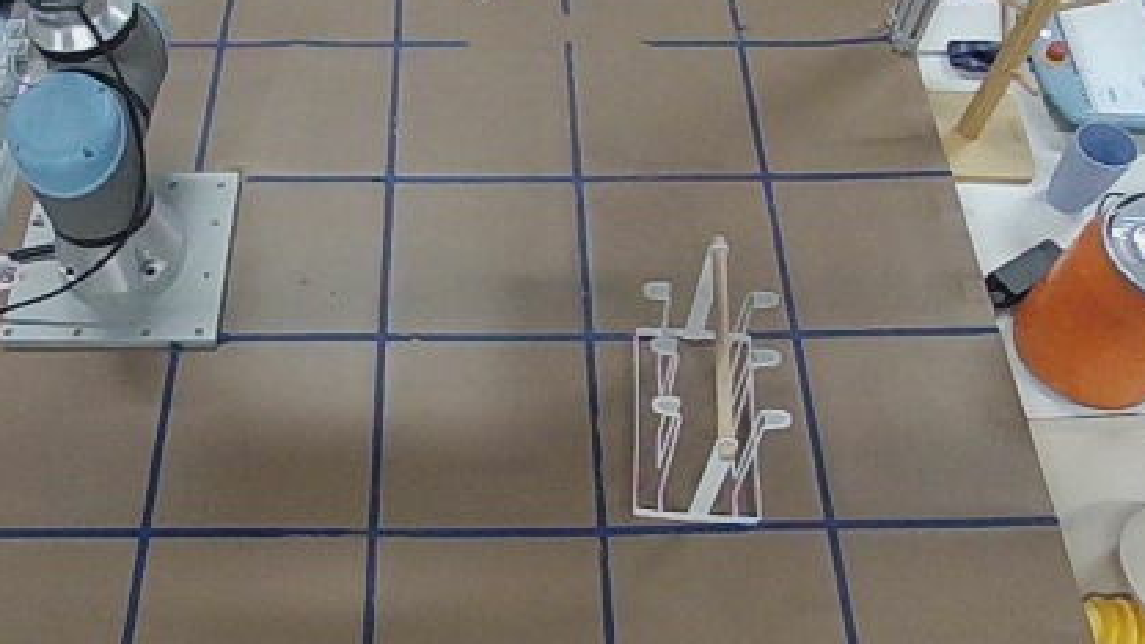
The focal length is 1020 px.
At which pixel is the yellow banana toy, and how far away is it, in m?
(1124, 628), 1.042 m
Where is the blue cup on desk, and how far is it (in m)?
(1096, 158), 1.302 m
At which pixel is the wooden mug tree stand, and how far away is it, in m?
(1025, 23), 1.255 m
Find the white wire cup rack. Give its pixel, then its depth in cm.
(694, 416), 111.8 cm
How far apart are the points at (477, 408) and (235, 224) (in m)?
0.40
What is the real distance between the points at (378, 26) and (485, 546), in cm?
79.4
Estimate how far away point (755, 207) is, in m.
1.27
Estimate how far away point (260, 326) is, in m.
1.19
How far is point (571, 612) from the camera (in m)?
1.02
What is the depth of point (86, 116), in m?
1.03
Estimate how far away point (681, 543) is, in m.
1.05
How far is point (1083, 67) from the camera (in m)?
1.45
